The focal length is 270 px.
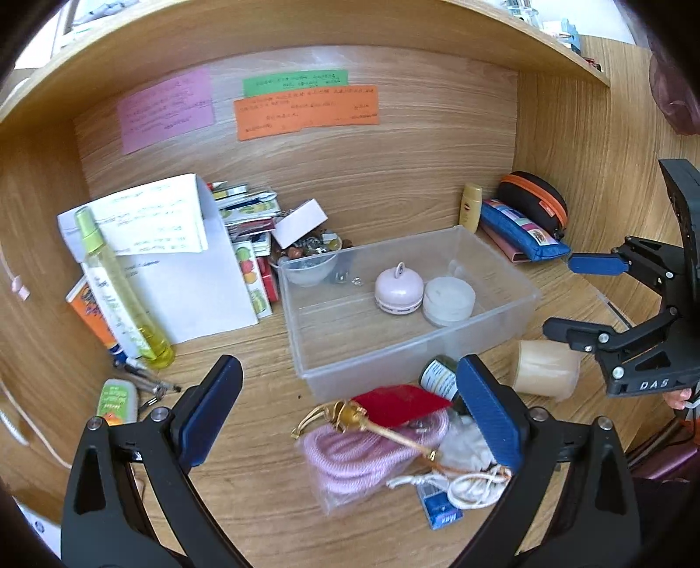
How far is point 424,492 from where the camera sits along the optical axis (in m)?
0.159

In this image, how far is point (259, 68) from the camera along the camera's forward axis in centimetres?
25.9

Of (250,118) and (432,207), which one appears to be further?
(432,207)

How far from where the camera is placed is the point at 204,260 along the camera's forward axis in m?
0.266

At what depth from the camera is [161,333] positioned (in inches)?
11.32

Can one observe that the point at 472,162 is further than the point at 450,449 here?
Yes

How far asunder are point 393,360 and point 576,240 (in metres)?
0.440

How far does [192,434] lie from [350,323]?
0.274 m

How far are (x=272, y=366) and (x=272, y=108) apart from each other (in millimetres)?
334

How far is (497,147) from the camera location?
1.433 feet

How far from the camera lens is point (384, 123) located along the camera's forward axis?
1.191ft

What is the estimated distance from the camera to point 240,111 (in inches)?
11.36

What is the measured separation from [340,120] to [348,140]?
1.38 inches

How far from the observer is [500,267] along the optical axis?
290 millimetres

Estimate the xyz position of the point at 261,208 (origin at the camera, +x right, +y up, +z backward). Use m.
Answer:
(-0.103, 0.086, -0.293)

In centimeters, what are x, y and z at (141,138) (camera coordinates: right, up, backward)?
(-29.0, 20.0, -24.9)

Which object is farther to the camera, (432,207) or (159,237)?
(432,207)

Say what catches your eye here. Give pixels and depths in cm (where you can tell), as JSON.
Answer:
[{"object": "yellow spray bottle", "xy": [118, 288]}, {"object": "pink round case", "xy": [398, 292], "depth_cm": 31.6}, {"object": "clear plastic bin", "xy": [507, 315]}, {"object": "white round case", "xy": [448, 300], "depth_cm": 30.4}, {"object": "beige cup", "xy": [545, 368], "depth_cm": 19.1}, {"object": "red pouch", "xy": [400, 405], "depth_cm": 18.3}]
